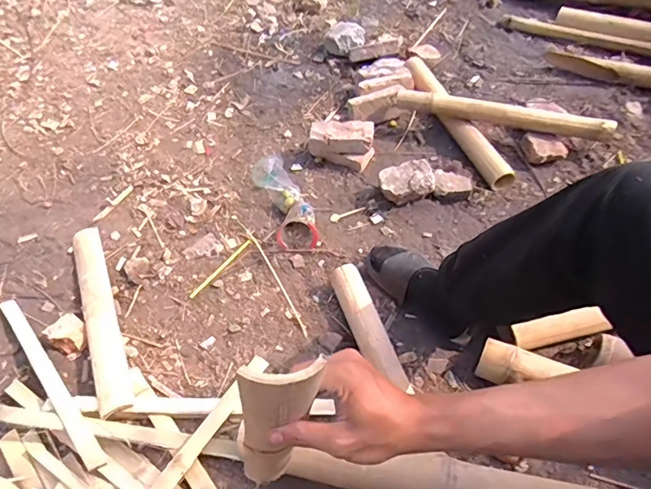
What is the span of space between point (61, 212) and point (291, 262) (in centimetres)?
65.1

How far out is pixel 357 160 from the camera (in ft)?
4.236

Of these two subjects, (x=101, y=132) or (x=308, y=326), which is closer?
(x=308, y=326)

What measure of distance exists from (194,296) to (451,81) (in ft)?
3.601

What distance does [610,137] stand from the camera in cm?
135.2

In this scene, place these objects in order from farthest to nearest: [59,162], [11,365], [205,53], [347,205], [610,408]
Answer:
[205,53] > [59,162] > [347,205] > [11,365] > [610,408]

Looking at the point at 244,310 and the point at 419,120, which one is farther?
the point at 419,120

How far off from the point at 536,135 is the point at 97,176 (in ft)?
3.987

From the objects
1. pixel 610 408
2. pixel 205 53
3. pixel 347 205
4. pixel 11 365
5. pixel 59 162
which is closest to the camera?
pixel 610 408

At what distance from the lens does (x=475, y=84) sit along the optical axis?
1573mm

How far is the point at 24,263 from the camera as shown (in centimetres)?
113.6

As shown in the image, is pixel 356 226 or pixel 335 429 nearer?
pixel 335 429

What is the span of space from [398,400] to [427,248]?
75.7 cm

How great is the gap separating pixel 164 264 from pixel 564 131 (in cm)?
111.1

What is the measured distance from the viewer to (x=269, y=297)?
1054 mm

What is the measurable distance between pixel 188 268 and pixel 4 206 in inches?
23.54

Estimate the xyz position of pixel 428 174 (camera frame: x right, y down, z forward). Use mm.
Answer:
(251, -173, 1190)

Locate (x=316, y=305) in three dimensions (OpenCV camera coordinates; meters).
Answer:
(-0.020, 0.132, 1.034)

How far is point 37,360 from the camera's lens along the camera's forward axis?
92.7cm

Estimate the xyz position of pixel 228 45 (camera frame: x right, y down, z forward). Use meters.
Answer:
(-0.365, -0.748, 1.769)

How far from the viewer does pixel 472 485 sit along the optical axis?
2.287ft

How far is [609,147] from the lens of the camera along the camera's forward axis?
1368 millimetres

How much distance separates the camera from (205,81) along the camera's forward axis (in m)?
1.607
